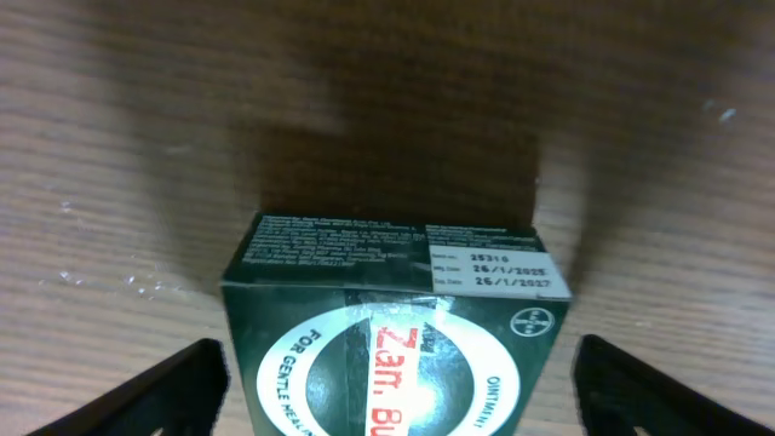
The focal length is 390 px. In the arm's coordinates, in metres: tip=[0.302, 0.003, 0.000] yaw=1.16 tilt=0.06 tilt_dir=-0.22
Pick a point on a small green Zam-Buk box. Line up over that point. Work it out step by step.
Small green Zam-Buk box: pixel (396, 316)
Going straight down, the gripper lands at: (385, 357)
Error right in the picture ≈ 0.002 m
Error up in the picture ≈ 0.026 m
Picture right, in the arm's axes = (cos(yaw), sin(yaw)) = (cos(1.16), sin(1.16)) = (0.399, 0.917)
Picture up, in the arm's axes = (-sin(yaw), cos(yaw)) = (-0.917, 0.399)
Move = error right × picture right + error up × picture up = 0.002 × (0.399, 0.917) + 0.026 × (-0.917, 0.399) = (-0.023, 0.012) m
Target = tip + move = (0.302, 0.003) + (-0.023, 0.012) = (0.279, 0.015) m
Length of the move = √((-0.023)² + 0.012²) = 0.026 m
Already lined up (within 0.02 m)? 0.026 ≥ 0.02, so no
